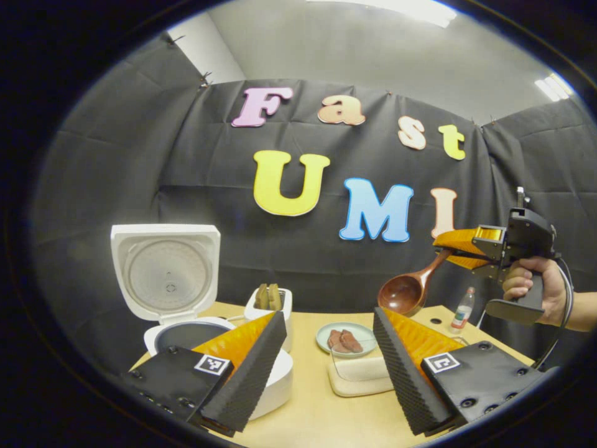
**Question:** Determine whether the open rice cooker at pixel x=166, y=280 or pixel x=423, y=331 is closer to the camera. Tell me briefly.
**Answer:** Should be pixel x=423, y=331.

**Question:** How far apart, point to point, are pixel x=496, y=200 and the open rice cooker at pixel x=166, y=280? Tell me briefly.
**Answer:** That's roughly 1.461 m.

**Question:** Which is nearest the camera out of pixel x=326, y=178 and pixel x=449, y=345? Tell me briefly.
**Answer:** Should be pixel x=449, y=345.

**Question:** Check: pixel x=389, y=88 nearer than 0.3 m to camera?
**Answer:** Nope

